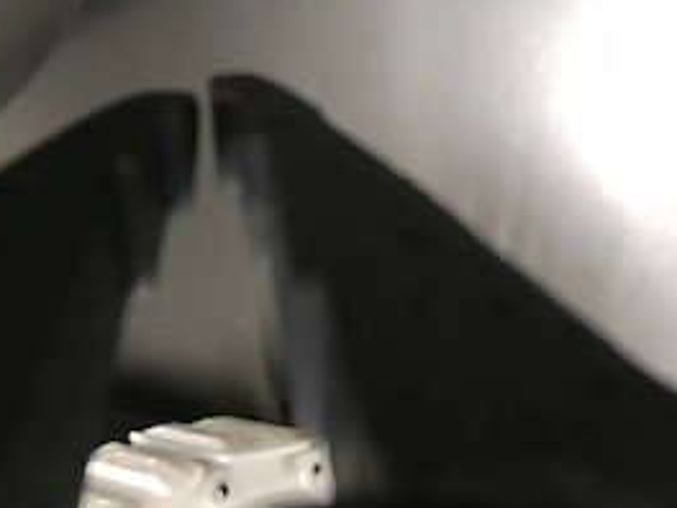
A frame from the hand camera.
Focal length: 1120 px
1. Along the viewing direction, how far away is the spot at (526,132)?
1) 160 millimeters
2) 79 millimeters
1
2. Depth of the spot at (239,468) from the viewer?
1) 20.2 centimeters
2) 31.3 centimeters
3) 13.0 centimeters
1
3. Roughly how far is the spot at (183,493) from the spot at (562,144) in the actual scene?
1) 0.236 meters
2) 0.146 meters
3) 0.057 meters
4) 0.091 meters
4
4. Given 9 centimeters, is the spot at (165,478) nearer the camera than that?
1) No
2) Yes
1
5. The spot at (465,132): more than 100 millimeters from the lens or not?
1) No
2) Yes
2
